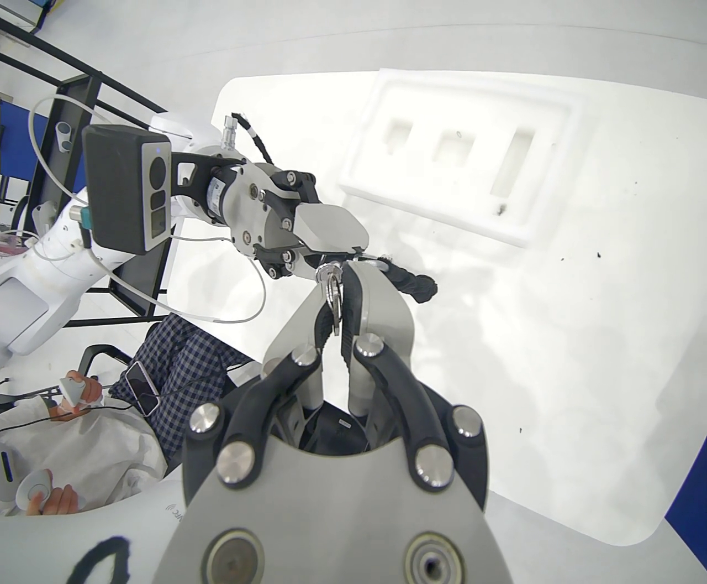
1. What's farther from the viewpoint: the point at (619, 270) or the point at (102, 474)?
the point at (102, 474)
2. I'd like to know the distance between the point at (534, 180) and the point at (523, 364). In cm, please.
25.4 centimetres
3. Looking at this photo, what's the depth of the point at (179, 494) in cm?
32.7 centimetres
